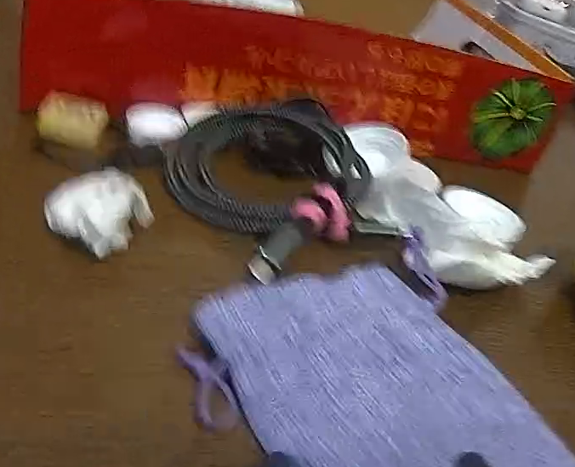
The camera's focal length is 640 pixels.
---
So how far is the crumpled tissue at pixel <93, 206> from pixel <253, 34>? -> 5.5 inches
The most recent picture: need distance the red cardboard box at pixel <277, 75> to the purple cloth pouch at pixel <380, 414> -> 8.0 inches
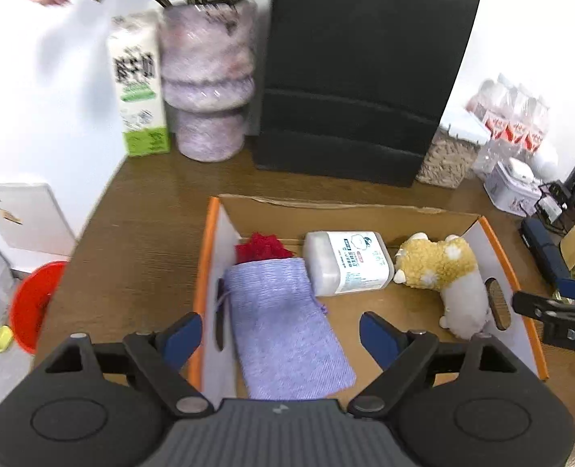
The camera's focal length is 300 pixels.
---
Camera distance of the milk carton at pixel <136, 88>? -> 14.3 inches
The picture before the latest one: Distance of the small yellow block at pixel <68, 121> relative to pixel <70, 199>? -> 3.2 inches
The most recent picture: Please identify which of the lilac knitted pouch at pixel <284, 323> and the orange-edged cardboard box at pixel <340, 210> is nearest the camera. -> The lilac knitted pouch
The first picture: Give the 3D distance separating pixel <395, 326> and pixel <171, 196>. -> 4.6 inches
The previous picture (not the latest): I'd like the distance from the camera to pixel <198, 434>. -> 7.0 inches
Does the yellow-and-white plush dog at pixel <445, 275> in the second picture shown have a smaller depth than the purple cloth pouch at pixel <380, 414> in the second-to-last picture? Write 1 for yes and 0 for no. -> 0
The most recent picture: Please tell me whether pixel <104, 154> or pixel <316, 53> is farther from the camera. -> Pixel <104, 154>
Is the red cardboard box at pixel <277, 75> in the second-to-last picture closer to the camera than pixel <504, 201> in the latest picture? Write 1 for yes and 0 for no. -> 1
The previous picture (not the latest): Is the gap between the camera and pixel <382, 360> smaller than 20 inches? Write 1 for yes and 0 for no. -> 1
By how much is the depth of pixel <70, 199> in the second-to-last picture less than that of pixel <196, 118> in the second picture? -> 6.6 inches
